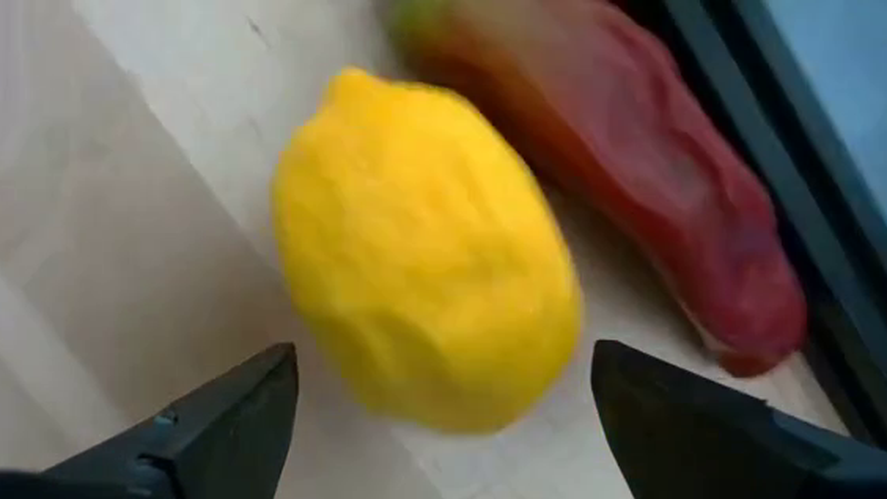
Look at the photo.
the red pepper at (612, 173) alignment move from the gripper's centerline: right 29 mm / up 42 mm
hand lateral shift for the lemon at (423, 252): left 6 mm
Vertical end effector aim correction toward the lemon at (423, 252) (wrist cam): up
